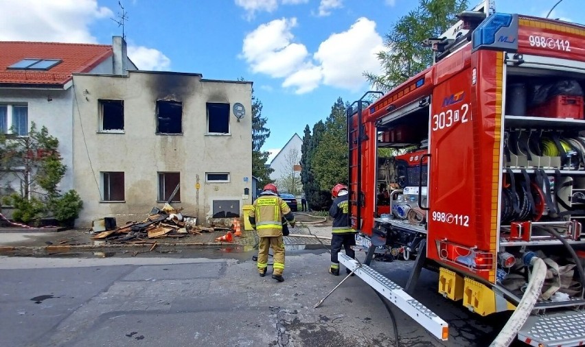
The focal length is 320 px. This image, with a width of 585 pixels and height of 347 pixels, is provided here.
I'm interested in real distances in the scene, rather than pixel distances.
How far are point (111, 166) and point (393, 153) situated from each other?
32.7 feet

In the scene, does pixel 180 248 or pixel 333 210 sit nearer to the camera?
pixel 333 210

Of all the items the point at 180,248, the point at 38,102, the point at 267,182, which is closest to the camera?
the point at 180,248

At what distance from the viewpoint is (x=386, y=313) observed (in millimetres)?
4164

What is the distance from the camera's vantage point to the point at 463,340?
3.52 meters

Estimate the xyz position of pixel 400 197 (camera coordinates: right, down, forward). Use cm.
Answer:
(161, 35, 473)

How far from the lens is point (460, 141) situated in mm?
2902

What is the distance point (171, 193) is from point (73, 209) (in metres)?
3.26

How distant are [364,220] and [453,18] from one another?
32.0 feet

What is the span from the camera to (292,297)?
4773 millimetres

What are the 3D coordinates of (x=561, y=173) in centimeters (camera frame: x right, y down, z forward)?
(245, 0, 289)

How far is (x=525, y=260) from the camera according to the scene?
2844mm

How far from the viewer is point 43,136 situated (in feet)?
36.8

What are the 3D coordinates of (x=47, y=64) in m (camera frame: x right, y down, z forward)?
(-10.15, -4.51, 13.15)

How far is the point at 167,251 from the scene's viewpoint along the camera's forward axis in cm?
841

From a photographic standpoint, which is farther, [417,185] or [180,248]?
[180,248]

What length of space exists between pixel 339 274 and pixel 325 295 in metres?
1.17

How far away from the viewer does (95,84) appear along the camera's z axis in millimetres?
11766

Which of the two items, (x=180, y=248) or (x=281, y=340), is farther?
(x=180, y=248)

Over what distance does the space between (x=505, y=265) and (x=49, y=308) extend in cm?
554

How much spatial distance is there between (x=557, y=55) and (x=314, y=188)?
55.0 feet

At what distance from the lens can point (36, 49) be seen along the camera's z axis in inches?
592

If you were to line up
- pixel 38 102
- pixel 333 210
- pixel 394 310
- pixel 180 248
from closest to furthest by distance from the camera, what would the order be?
pixel 394 310 < pixel 333 210 < pixel 180 248 < pixel 38 102
